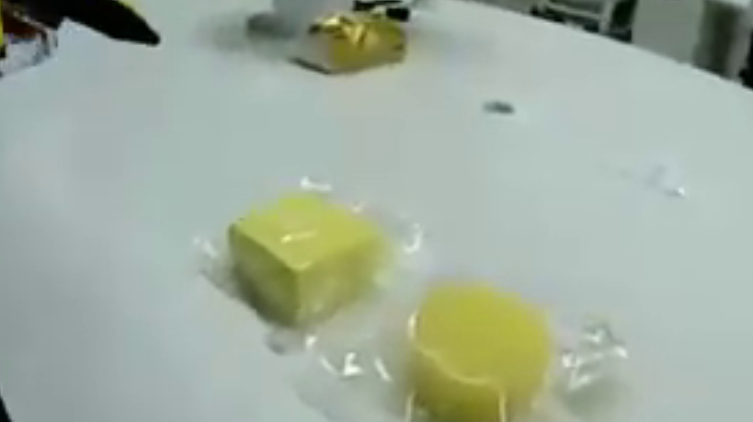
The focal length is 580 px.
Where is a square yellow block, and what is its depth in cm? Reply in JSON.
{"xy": [307, 255], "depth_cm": 35.4}
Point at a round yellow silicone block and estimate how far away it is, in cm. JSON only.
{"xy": [484, 348], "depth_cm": 29.9}
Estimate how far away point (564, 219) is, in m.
0.476
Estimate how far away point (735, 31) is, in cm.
263.2
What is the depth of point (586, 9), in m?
2.967
